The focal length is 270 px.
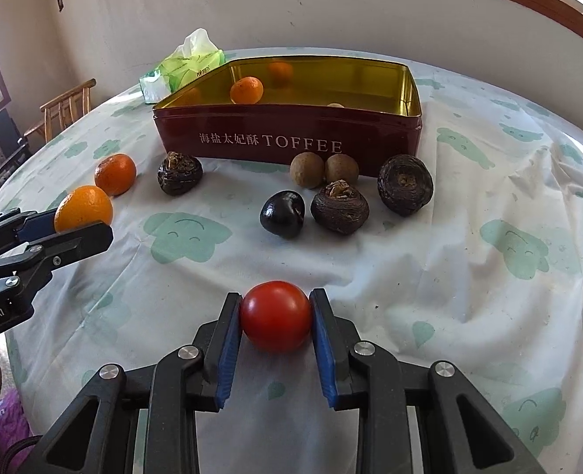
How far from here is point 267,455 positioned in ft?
0.27

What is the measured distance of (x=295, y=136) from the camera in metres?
0.19

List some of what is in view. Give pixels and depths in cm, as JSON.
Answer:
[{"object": "tomato", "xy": [276, 314], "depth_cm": 10.1}]

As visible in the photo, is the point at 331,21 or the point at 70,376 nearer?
the point at 70,376

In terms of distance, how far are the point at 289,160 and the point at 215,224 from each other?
79 mm

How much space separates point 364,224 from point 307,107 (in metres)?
0.09

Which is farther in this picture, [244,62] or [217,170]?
[244,62]

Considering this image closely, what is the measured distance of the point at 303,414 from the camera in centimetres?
9.4

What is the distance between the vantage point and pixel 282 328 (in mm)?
100

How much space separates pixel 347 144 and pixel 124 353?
7.63 inches

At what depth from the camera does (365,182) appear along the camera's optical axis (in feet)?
0.62

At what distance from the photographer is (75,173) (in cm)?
25.7

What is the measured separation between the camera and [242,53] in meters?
0.55

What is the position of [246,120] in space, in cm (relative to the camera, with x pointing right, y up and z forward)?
(-3.4, 8.8, 19.0)

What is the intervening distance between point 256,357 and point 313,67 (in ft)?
1.08

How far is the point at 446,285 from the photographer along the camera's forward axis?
0.12 meters

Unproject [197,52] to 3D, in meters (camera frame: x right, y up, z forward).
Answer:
(-0.150, 0.301, 0.346)

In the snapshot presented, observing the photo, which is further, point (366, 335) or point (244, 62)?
point (244, 62)
